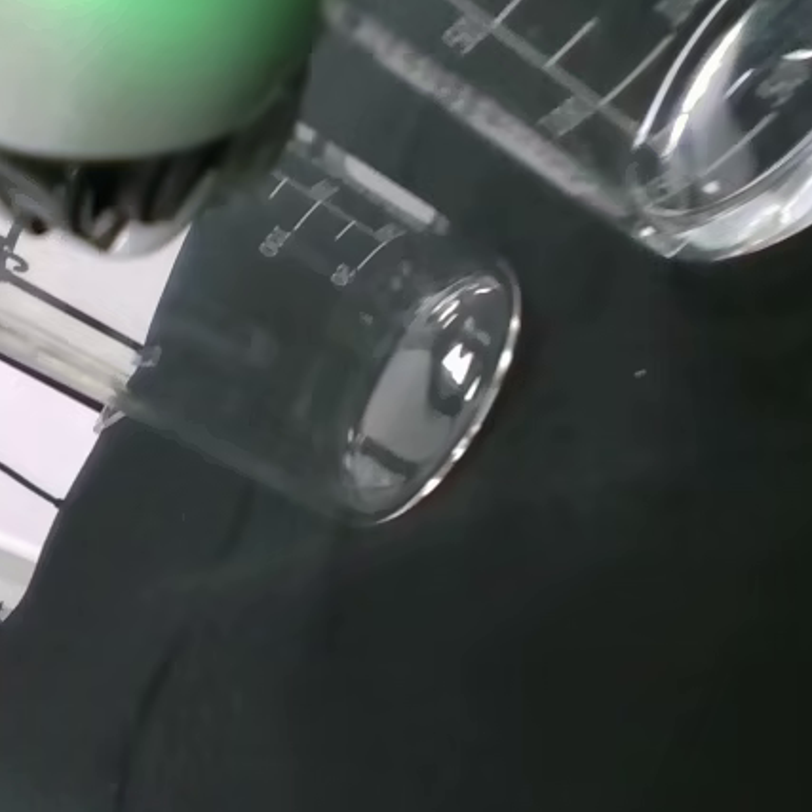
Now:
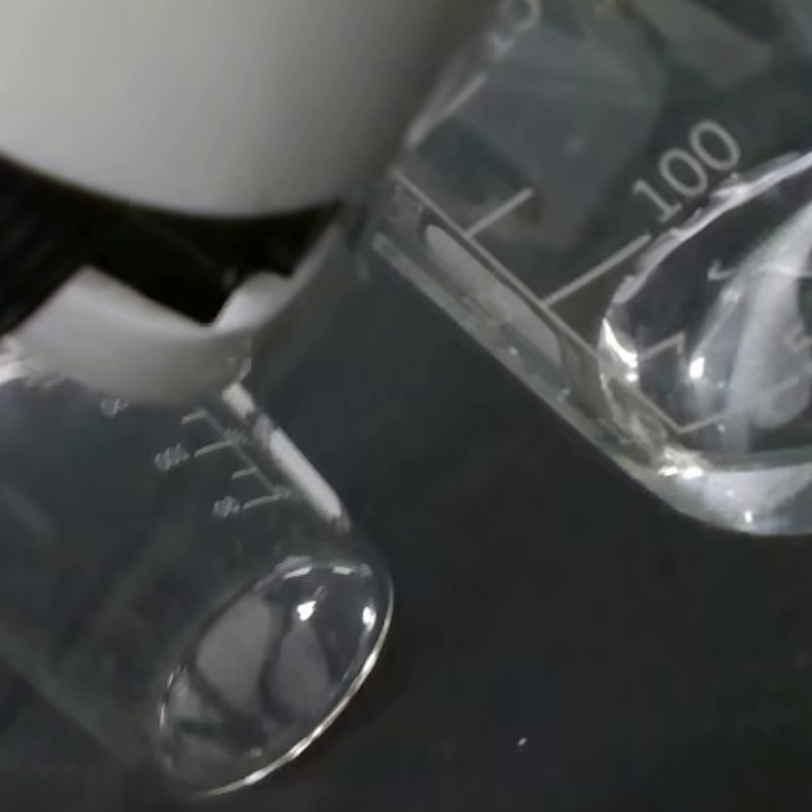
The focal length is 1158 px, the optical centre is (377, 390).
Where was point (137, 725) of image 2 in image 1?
[333, 480]
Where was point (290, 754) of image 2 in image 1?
[454, 456]
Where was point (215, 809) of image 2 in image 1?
[402, 523]
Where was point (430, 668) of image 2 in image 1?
[558, 341]
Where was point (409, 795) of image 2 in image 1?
[552, 451]
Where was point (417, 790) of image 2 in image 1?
[558, 444]
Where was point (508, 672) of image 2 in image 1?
[624, 315]
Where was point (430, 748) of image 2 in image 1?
[565, 406]
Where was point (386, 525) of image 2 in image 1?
[510, 239]
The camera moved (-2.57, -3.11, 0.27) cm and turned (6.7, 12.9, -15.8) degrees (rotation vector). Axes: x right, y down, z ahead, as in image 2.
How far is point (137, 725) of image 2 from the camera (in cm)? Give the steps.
Same point in image 1: (333, 480)
Lens distortion: small
With the camera's turn undone = (333, 480) rotated by (-6.7, -12.9, 15.8) degrees = (22, 569)
Disparity in y = 569 - 725 = -156 px
Pixels from centre = 569 - 390 = 179 px
Depth = (focal length × move down - pixels from centre × move ahead) / disparity = (1158 × (-3.11) - 179 × 0.27) / (-156) = (-3601.38 - 48.33) / (-156) = -3649.71 / (-156) = 23.4 cm
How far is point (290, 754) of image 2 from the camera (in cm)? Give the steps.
Same point in image 1: (454, 456)
Lens distortion: small
With the camera's turn undone = (454, 456) rotated by (-6.7, -12.9, 15.8) degrees = (153, 576)
Disparity in y = 576 - 754 = -178 px
Pixels from centre = 576 - 390 = 186 px
Depth = (focal length × move down - pixels from centre × move ahead) / disparity = (1158 × (-3.11) - 186 × 0.27) / (-178) = (-3601.38 - 50.22) / (-178) = -3651.6 / (-178) = 20.5 cm
